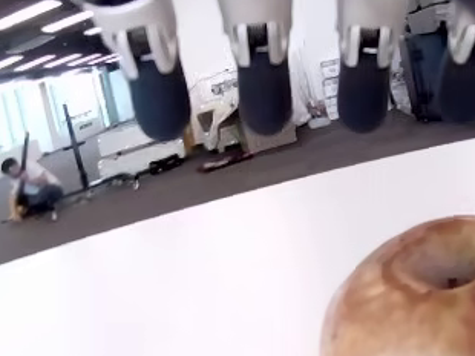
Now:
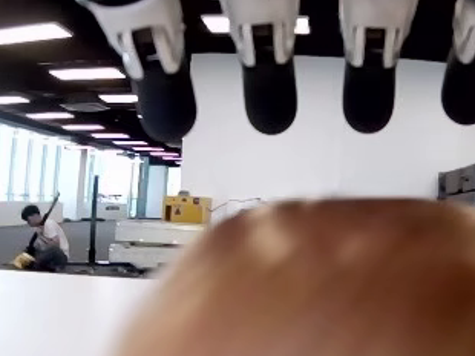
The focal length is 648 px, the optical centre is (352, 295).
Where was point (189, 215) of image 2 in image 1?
hidden
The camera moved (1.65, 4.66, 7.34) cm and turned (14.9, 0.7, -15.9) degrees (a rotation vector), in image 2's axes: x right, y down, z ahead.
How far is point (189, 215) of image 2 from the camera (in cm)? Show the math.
In image 1: hidden, so can't triangulate
Depth by eye ≈ 530.4 cm
